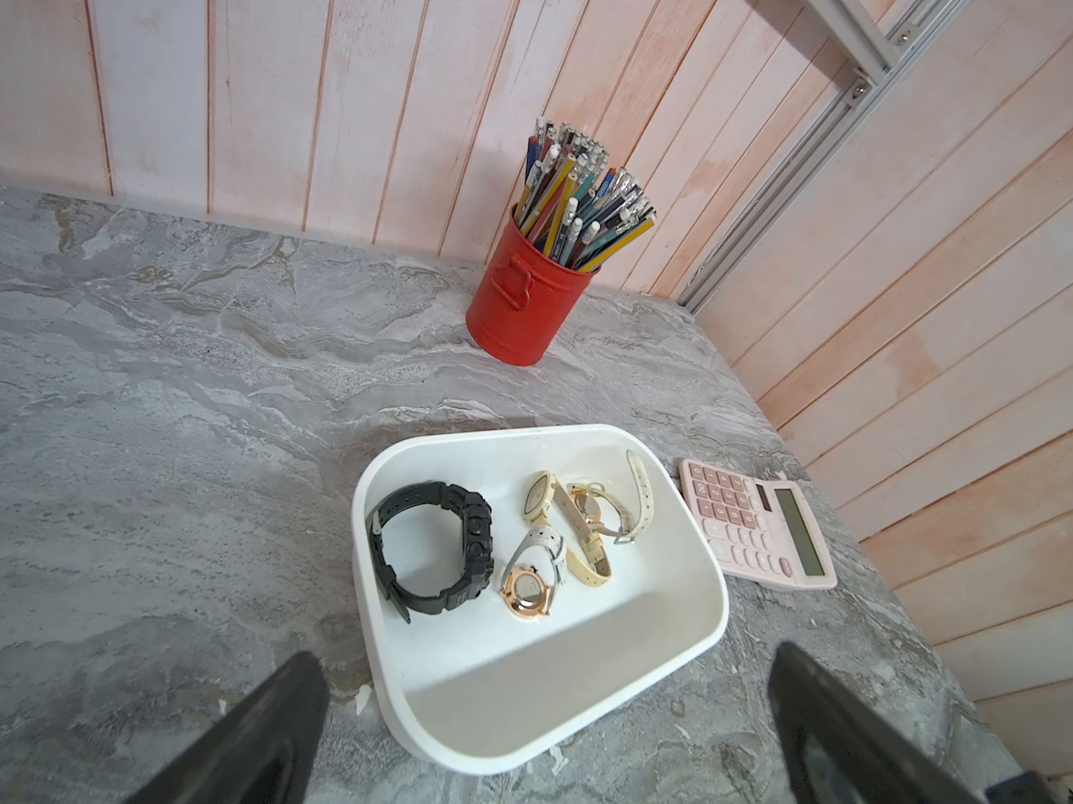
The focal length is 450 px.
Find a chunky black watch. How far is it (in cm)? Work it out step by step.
Pixel: (461, 500)
Edge pixels: (417, 484), (451, 608)
Apparent size = √((451 - 417)² + (608 - 484)²) = 129 px
Physical size ≈ 7.6 cm
Depth = focal length × physical size / apparent size = 450 × 7.6 / 129 = 26.5 cm
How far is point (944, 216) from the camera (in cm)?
55.4
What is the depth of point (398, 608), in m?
0.257
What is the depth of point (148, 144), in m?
0.352
